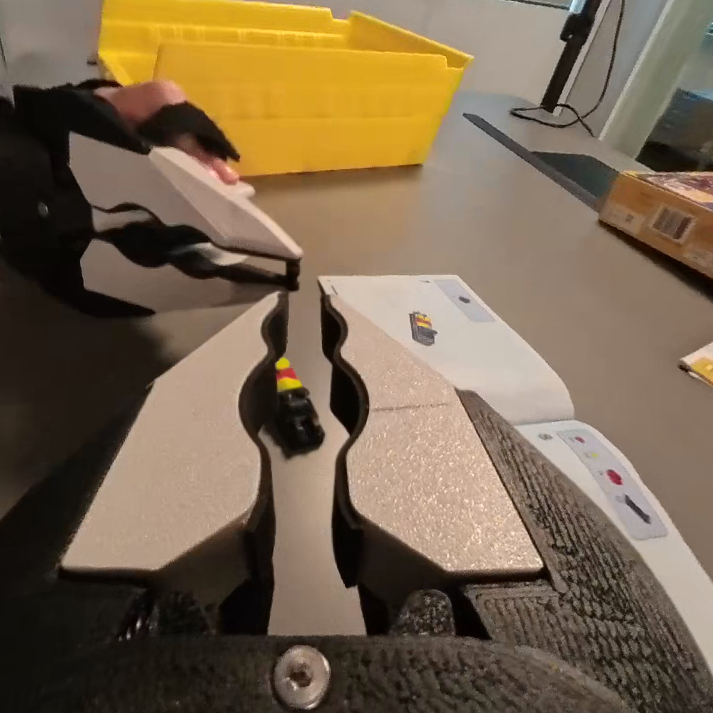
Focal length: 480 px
Input: Out of the surface at (512, 441) and the surface at (242, 126), which one is the farther away?
Output: The surface at (242, 126).
Input: In this photo, does the surface at (250, 557) lie less than 10 centimetres from the point the shot was taken from?
Output: Yes.
Input: I'm wondering how far the surface at (354, 279) is from the surface at (423, 493). No need to be exact.
Output: Approx. 25 centimetres.
Input: Which is further into the scene, the surface at (423, 493) or the surface at (90, 289)?
Output: The surface at (90, 289).
